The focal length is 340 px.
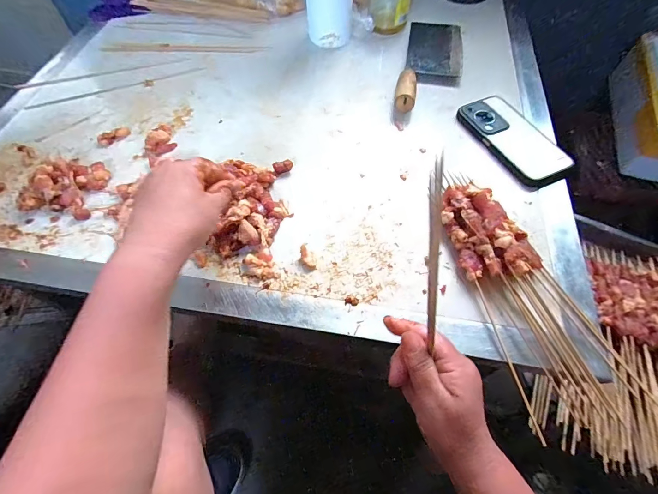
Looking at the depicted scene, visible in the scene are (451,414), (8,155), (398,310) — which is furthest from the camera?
(8,155)

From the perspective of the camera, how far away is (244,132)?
1.700 feet

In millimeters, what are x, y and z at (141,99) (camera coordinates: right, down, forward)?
(-310, -244, 561)

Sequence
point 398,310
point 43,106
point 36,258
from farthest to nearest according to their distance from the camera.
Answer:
point 43,106
point 36,258
point 398,310

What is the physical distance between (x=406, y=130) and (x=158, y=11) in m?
0.585

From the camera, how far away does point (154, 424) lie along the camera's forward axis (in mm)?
263

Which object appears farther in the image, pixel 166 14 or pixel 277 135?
pixel 166 14

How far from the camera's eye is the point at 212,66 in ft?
1.972

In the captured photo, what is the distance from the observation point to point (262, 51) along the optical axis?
61.0cm

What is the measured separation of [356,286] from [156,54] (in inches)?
23.00

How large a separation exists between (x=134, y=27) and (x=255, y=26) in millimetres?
243

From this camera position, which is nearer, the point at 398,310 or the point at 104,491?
the point at 104,491

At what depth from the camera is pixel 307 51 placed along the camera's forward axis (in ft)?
2.004

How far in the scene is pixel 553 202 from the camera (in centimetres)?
44.2

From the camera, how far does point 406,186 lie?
460mm

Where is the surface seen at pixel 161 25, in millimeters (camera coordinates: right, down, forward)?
(-331, -437, 669)

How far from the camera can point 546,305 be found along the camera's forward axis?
35.8cm

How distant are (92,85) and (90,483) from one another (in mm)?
621

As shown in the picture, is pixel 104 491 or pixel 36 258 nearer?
pixel 104 491

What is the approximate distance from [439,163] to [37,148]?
58.7 cm

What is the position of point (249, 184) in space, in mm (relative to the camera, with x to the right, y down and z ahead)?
(-101, -79, 431)

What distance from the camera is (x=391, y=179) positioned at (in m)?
0.468

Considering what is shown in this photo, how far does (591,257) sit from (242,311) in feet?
1.796
